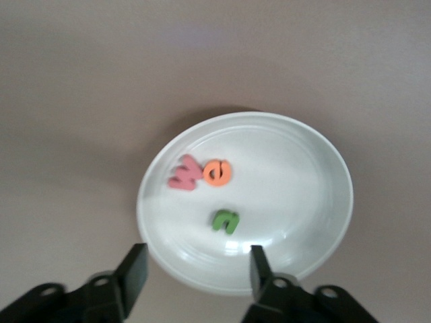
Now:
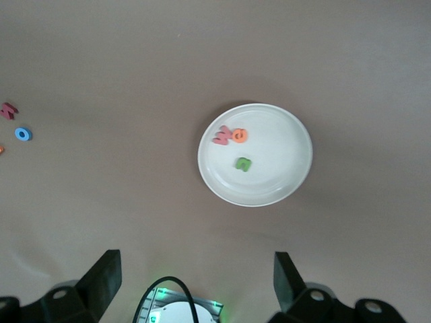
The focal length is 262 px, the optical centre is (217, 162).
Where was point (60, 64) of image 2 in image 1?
out of view
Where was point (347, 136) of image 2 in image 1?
[411, 163]
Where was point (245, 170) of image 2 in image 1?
[230, 232]
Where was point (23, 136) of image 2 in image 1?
out of view
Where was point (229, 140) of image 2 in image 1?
[198, 182]
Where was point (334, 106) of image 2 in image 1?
[391, 110]
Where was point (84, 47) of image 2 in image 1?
out of view
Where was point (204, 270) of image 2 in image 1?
out of view
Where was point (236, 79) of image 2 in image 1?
[203, 63]
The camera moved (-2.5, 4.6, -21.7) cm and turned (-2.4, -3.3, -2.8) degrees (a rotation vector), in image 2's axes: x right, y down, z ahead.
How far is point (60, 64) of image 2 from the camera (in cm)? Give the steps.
In image 1: out of view, so can't triangulate
Estimated depth ≈ 42.6 cm
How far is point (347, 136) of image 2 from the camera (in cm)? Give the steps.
In image 1: (411, 163)
Lens distortion: small
With the camera's turn undone = (411, 163) rotated by (2.4, 3.3, 2.8) degrees = (435, 162)
Shift in x = 435 - 347 = 88 px
Pixels from centre = 435 - 217 = 218 px
Depth = (focal length × move right - pixels from centre × move ahead) / shift = (262 × (-2.5) - 218 × (-21.7)) / 88 = (-655 - (-4730.6)) / 88 = 4075.6 / 88 = 46.3 cm
